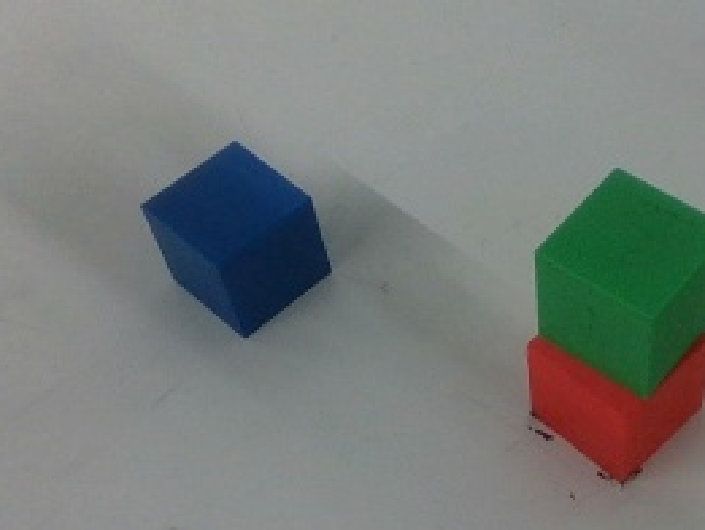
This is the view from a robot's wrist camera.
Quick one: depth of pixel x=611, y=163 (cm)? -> 56 centimeters.
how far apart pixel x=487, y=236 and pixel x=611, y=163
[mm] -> 72 millimeters.
